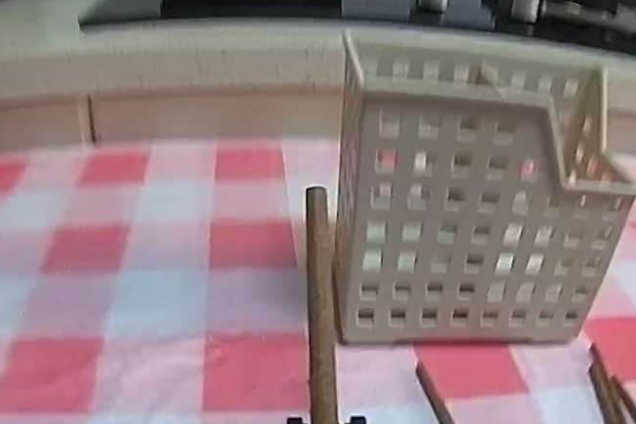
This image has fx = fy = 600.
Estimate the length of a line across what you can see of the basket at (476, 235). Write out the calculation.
Real size ~ 15.4 cm
Opposite edges: (478, 343), (494, 63)
Size in the image = sqrt((494 - 478)**2 + (343 - 63)**2) = 280 px
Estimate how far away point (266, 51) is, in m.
0.452
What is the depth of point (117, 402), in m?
0.281
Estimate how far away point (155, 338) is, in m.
0.318
